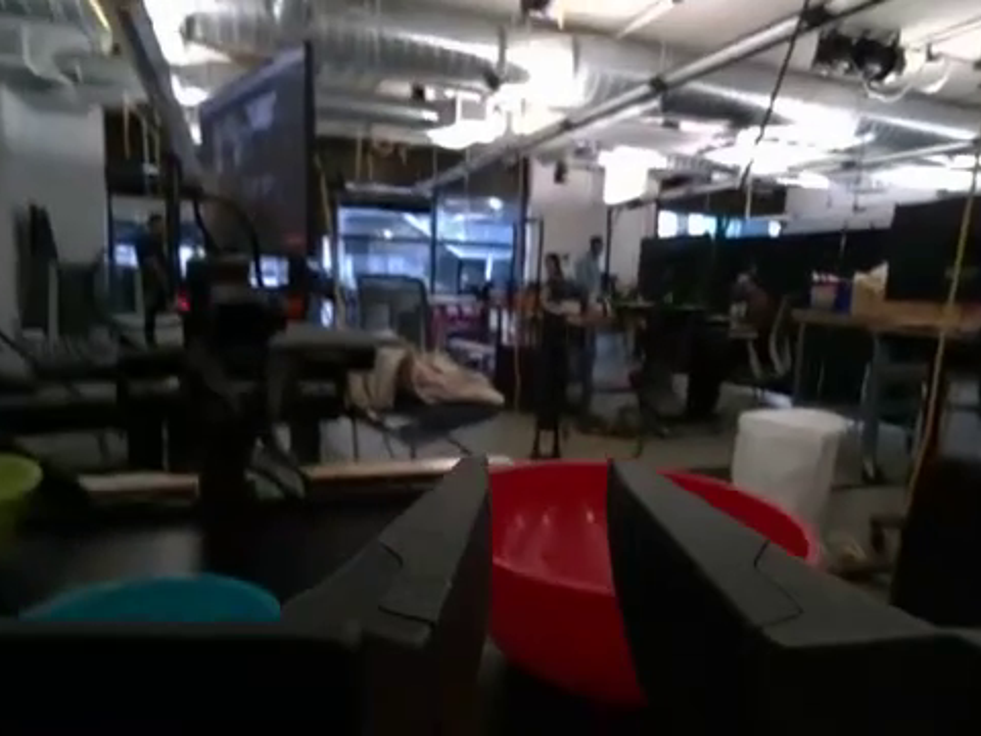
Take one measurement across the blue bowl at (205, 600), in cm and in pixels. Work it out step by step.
Physical size ~ 13.5 cm
Edges: (56, 599), (274, 599)
Size in pixels = 274 - 56 = 218 px
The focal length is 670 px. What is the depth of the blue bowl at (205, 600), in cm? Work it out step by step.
Distance from the camera = focal length * physical size / size in pixels = 670 * 13.5 / 218 = 41.5 cm
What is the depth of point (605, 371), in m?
4.411
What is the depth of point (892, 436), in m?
3.711
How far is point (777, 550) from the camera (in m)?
0.073
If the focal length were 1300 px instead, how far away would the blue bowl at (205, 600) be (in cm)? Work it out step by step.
Distance from the camera = focal length * physical size / size in pixels = 1300 * 13.5 / 218 = 80.5 cm
